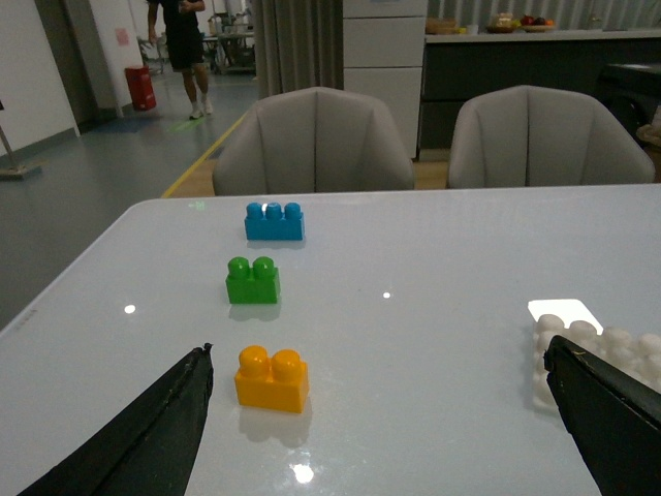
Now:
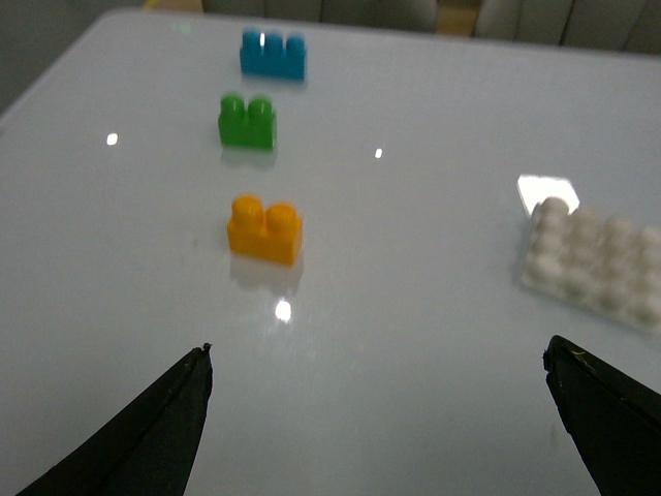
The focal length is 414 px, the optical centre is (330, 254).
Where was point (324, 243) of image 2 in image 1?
[331, 385]
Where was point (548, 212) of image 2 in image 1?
[545, 329]
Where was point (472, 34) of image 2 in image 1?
[447, 187]
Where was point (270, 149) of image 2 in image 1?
[274, 301]
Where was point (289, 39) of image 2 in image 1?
[287, 204]
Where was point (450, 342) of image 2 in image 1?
[472, 478]
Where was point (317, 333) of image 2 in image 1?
[330, 482]
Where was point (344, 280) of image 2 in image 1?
[354, 421]
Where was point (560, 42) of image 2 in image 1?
[526, 185]
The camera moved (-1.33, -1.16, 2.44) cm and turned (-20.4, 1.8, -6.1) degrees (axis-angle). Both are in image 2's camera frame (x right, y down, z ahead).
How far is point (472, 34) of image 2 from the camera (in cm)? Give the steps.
In image 1: (447, 187)
Lens distortion: small
With the camera's turn undone = (447, 187) rotated by (20.4, -1.8, 6.1) degrees = (463, 35)
Parallax in x = 463 - 472 = -9 px, too small to triangulate
Depth ≈ 83.9 cm
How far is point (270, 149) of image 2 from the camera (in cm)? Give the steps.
In image 1: (274, 301)
Lens distortion: small
With the camera's turn undone = (274, 301) rotated by (20.4, -1.8, 6.1) degrees = (262, 144)
Parallax in x = 262 - 270 = -8 px, too small to triangulate
Depth ≈ 50.8 cm
